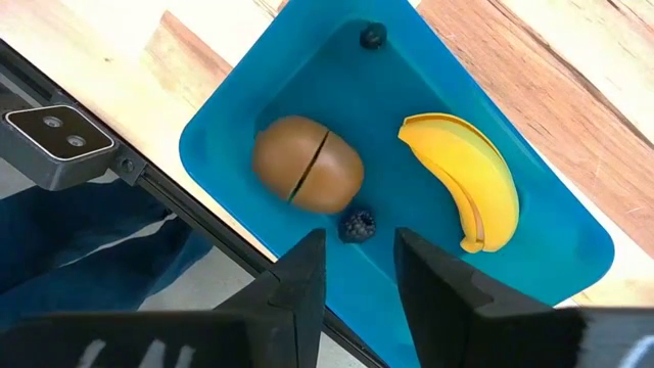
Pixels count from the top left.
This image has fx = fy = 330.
What is the distance between the camera and the point at (579, 329) (millimetres)? No need to be exact.
Approx. 36 millimetres
What's the as-the-crow-flies distance from the point at (478, 145) to the point at (466, 293) (millimetres)? No need to be exact.
Approx. 131 millimetres
I'm checking: the point at (423, 111) further than 490 millimetres from the camera? Write 1 for yes and 0 for no.
0
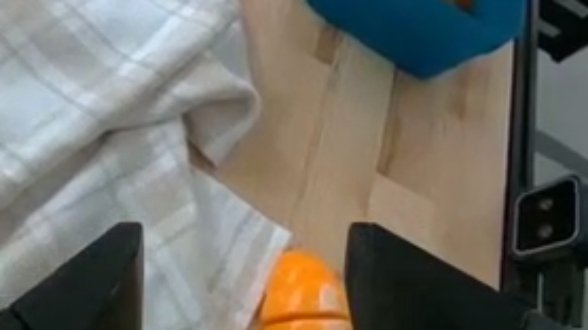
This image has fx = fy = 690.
What is the distance between the camera and the point at (157, 240) (millimetres)? No need to be exact.
Approx. 318 millimetres
What's the as-the-crow-flies distance from the point at (157, 240) to the point at (290, 322) (millimetres)? No need to be exact.
Approx. 73 millimetres
I'm checking: the point at (550, 104) further than 3200 millimetres from the camera? Write 1 for yes and 0 for no.
0
